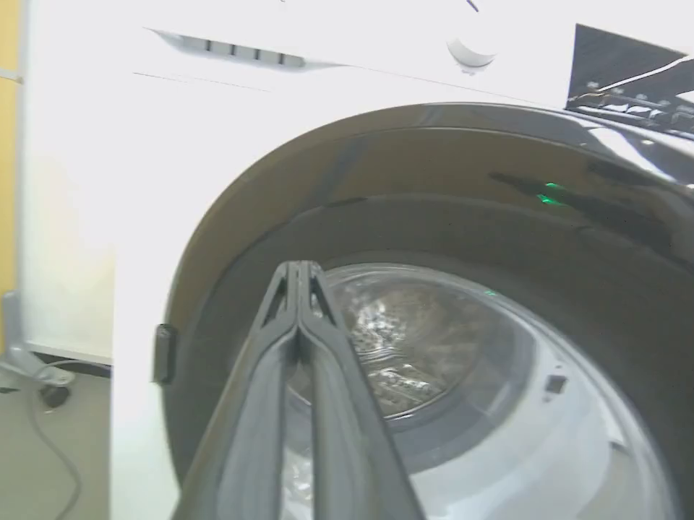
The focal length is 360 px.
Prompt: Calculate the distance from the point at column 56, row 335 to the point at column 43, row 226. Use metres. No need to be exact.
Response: 0.31 m

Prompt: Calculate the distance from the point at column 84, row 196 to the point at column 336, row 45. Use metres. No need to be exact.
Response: 0.82 m

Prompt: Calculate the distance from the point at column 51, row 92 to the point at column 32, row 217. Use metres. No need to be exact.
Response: 0.32 m

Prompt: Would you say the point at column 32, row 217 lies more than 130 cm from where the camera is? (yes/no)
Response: no

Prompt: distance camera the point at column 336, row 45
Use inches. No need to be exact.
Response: 12 in

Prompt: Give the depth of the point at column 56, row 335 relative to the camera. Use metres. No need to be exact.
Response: 0.90 m

